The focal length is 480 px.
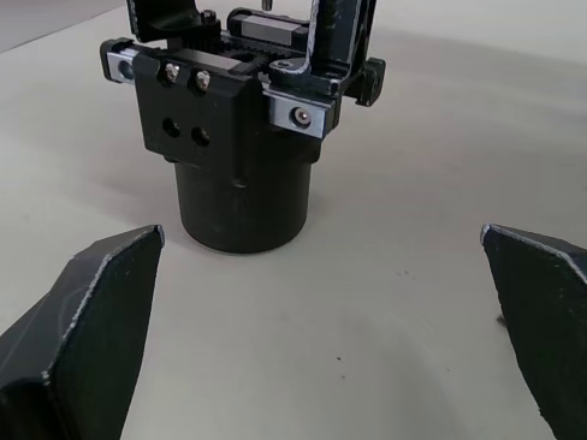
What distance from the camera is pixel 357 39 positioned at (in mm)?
113

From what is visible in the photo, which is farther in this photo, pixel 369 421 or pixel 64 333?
pixel 369 421

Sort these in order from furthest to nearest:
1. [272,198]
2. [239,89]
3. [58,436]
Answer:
1. [272,198]
2. [239,89]
3. [58,436]

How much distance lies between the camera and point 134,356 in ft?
0.276

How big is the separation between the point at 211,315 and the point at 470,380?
0.075 meters

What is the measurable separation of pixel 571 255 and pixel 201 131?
91 millimetres

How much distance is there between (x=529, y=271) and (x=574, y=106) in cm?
22.5

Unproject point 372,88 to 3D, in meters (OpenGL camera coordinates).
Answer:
(0.023, 0.038, -0.136)

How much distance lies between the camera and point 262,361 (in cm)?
13.1

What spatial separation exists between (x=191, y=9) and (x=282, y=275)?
0.090 metres

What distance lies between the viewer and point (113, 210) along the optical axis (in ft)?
0.573

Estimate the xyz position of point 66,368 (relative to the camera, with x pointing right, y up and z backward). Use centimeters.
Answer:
(-2.9, -1.9, -6.0)

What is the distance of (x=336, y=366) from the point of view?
0.429ft

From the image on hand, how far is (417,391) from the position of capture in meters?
0.126

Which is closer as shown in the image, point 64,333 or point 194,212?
point 64,333

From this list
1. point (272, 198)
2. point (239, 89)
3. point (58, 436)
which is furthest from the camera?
point (272, 198)

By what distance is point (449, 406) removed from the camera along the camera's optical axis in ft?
0.404

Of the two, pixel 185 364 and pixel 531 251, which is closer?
pixel 531 251

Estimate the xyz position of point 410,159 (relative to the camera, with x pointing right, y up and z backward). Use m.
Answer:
(0.053, 0.028, -0.214)

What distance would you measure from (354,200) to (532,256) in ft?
0.359

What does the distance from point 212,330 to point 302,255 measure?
0.042 m

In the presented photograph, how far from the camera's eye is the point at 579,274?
2.78 inches

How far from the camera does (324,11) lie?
4.36 inches
